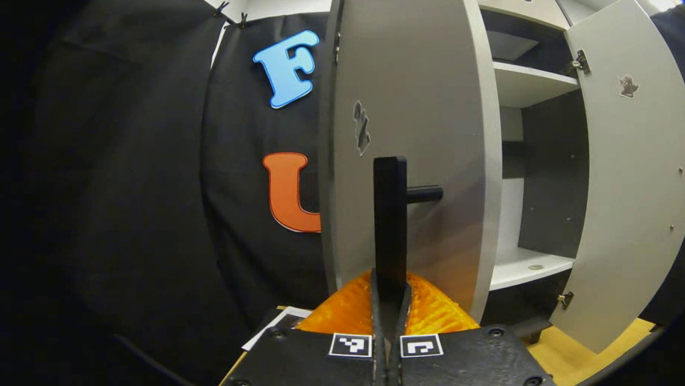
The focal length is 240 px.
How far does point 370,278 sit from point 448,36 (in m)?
0.174

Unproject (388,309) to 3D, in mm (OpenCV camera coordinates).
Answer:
(21, 71, 113)

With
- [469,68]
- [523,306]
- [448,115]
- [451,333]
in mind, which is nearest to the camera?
[451,333]

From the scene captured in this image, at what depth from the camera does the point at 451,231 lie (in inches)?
4.97

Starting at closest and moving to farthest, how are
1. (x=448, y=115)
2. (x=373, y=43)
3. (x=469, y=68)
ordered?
(x=469, y=68)
(x=448, y=115)
(x=373, y=43)

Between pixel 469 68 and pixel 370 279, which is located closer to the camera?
pixel 469 68

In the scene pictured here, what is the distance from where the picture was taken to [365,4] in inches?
8.13

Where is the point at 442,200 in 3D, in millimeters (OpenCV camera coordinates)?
(58, 6, 132)

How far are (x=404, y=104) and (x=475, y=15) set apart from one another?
8.9 cm

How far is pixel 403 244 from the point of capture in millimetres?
118

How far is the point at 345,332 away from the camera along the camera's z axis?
0.280 feet

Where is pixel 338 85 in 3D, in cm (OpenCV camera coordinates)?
(-1.1, -15.8, 28.7)

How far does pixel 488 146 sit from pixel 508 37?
0.538 meters

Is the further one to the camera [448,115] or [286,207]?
[286,207]

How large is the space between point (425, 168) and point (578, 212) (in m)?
0.453

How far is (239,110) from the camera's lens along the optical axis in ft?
2.599

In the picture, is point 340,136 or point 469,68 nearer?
point 469,68

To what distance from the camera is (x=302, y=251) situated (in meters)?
0.836

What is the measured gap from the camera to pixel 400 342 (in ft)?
0.227

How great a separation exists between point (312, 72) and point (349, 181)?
706 mm

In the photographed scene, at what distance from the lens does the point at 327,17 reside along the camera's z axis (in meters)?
0.732

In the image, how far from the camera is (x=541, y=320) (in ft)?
1.155

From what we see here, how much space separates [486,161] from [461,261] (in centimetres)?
6.4
